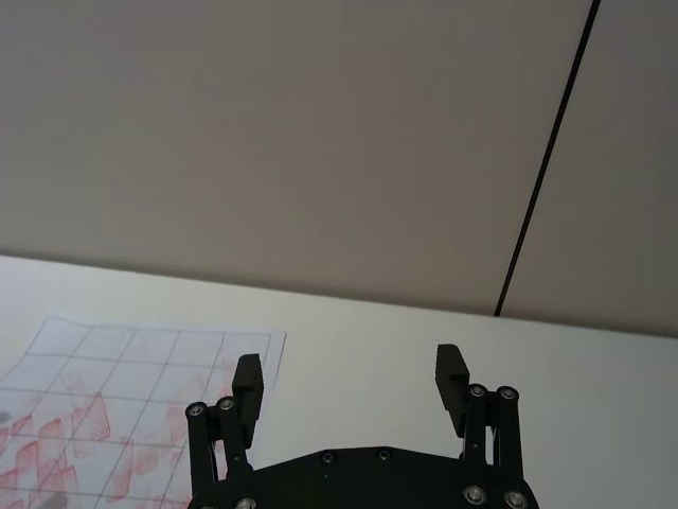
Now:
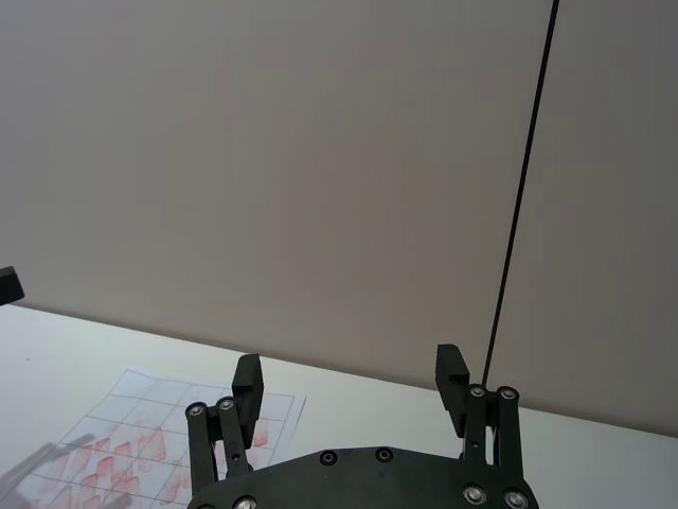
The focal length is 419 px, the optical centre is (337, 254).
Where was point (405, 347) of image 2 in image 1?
[408, 263]
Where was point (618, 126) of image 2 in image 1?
out of view
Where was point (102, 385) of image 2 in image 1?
[16, 342]
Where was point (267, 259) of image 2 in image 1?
[216, 158]
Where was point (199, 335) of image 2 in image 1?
[143, 263]
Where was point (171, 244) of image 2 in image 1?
[76, 145]
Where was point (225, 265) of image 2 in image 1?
[158, 171]
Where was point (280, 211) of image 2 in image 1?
[225, 85]
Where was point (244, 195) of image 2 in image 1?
[167, 63]
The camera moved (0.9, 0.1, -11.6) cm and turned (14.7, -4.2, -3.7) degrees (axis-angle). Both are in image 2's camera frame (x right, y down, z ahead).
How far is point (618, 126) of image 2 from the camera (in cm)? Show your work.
Match in image 1: out of view, so can't triangulate
Depth by eye ≈ 31.6 cm
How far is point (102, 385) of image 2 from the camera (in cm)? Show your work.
Match in image 1: (16, 342)
Lens distortion: small
Corrected for the turn = (16, 342) rotated by (-14.7, 4.2, 3.7) degrees = (30, 433)
Disparity in x = 30 − 102 = -72 px
Pixels from centre = 30 − 337 = -307 px
Depth = (focal length × move right − pixels from centre × move ahead) / disparity = (419 × 0.9 − (-307) × (-11.6)) / (-72) = (377.1 − 3561.2) / (-72) = -3184.1 / (-72) = 44.2 cm
